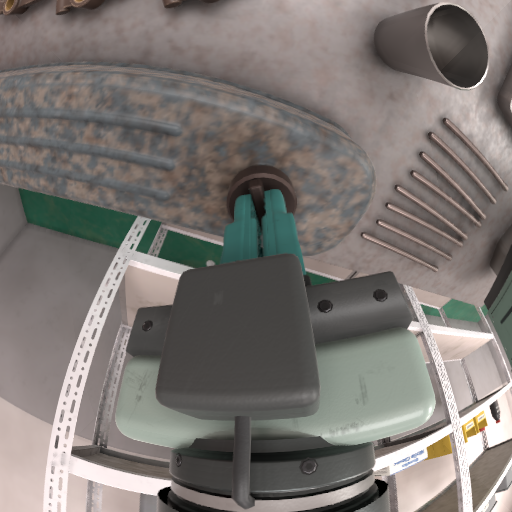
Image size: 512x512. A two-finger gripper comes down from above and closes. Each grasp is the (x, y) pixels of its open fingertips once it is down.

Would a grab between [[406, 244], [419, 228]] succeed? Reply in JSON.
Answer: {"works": true}

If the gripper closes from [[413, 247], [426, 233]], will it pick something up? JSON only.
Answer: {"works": true}

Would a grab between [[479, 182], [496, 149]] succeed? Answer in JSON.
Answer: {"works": false, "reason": "blocked"}

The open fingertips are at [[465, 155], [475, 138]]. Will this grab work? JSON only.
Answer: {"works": true}

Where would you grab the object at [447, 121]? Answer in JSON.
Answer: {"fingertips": [[475, 167], [486, 149]]}

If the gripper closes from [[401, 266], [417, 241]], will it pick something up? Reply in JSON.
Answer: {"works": false, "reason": "blocked"}

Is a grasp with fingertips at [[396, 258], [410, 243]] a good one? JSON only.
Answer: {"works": true}

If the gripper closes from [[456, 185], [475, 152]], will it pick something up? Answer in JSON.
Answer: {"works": false, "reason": "blocked"}

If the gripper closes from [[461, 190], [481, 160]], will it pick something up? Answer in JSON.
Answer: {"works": false, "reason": "blocked"}

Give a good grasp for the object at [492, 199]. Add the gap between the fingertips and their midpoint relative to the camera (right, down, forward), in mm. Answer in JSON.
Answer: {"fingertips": [[462, 180], [473, 162]], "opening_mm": 31, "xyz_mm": [283, -113, 214]}

